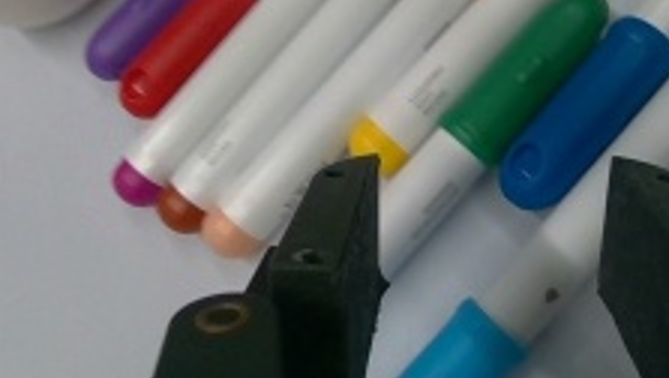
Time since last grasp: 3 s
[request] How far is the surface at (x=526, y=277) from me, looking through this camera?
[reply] 128 mm
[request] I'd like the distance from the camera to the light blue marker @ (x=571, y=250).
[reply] 127 mm
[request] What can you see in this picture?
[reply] Several white-barrelled markers with different coloured caps and ends lie on a pale surface, with your dark gripper fingers in front of them.
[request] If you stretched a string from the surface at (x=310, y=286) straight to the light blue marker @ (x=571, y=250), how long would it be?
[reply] 73 mm
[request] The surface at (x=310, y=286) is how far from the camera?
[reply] 74 mm
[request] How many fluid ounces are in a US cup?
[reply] 8 fluid ounces
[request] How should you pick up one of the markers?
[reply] Grip it gently across the middle of its barrel.
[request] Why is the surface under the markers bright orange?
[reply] It isn't; it's a pale, whitish surface.
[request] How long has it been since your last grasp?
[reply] It has been 3 seconds since my last grasp.
